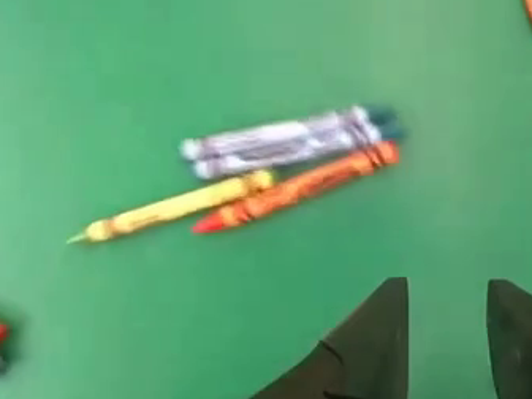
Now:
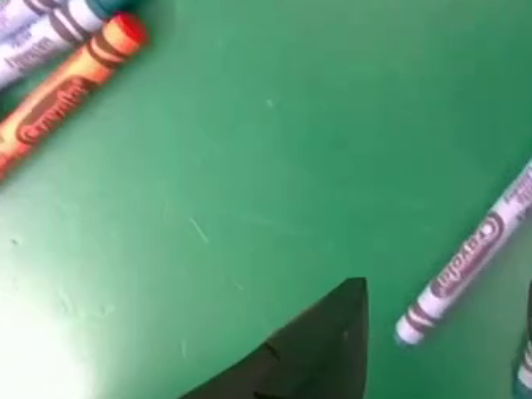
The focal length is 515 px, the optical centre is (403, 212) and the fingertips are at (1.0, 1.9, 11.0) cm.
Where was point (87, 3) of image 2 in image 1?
[374, 130]
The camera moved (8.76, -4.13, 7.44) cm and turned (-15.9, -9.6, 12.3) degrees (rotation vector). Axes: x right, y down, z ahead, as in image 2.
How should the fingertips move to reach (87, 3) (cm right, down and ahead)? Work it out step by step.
Match in image 1: (374, 130)
Lens distortion: small
Without the rotation = (374, 130) rotated by (15.9, 9.6, -12.3) degrees = (427, -28)
Parallax in x = 427 - 87 = 340 px
Pixels from centre = 427 - 403 = 24 px
Depth = (focal length · move right - pixels from centre · move ahead) / parallax = (515 · 8.76 - 24 · 7.44) / 340 = (4511.4 - 178.56) / 340 = 4332.84 / 340 = 12.7 cm
Right of the camera = (x - centre x) · depth / focal length = (87 - 403) · 12.7 / 515 = -7.8 cm
Down from the camera = (y - centre y) · depth / focal length = (3 - 212) · 12.7 / 515 = -5.2 cm
Offset = (right, down, depth) - fingertips = (-7.8, -5.2, 12.7) - (1.0, 1.9, 11.0) = (-8.8, -7.1, 1.7) cm
Between the fingers? no
